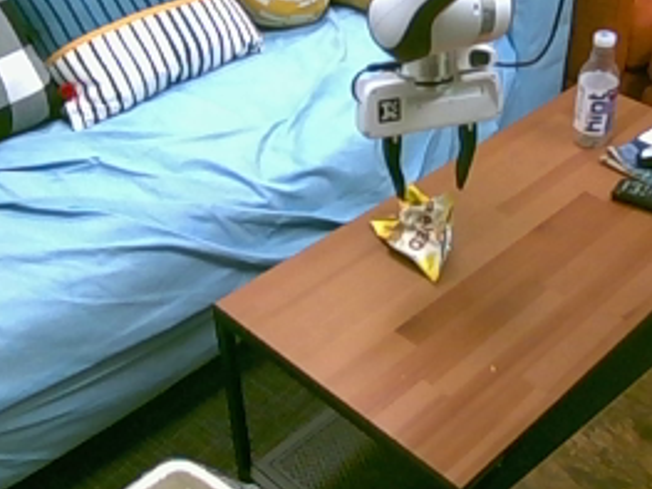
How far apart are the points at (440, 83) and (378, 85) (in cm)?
8.1
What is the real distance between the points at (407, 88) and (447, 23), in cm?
17.0
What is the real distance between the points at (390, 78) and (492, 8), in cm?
18.6
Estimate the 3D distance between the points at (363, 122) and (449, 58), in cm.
13.8
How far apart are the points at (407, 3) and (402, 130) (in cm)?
24.3
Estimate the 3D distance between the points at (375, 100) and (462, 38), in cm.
16.9
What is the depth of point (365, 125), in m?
1.271
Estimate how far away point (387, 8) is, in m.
1.106
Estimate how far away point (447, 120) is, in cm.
131.2
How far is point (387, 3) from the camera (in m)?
1.106
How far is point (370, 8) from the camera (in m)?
1.133
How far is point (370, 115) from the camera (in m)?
1.268
